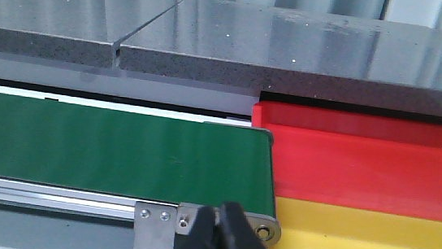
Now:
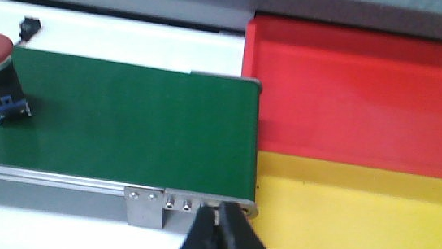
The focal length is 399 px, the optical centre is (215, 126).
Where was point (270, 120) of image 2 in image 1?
[283, 180]
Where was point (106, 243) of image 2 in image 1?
out of view
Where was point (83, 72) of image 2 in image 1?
[98, 118]
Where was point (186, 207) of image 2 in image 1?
hidden
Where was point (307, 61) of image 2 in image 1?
[313, 139]
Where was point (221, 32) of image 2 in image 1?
[228, 118]
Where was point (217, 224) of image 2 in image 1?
on the gripper
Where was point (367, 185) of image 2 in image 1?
[395, 236]
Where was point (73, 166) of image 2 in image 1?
[82, 183]
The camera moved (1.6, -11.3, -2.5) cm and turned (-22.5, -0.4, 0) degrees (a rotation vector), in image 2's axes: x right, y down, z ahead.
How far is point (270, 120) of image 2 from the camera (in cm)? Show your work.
Match in image 1: (283, 180)
Lens distortion: small
Without the rotation = (283, 180) rotated by (22.5, 0.4, 0) degrees = (288, 21)
Parallax in y = 21 - 120 = -99 px
Pixels from centre = 21 - 126 = -105 px
Depth = (focal length * move down - pixels from centre * move ahead) / parallax = (399 * (-11.3) - (-105) * (-2.5)) / (-99) = (-4508.7 - 262.5) / (-99) = -4771.2 / (-99) = 48.2 cm
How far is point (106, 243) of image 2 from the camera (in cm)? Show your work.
Match in image 1: out of view, so can't triangulate
Estimated depth ≈ 36.9 cm
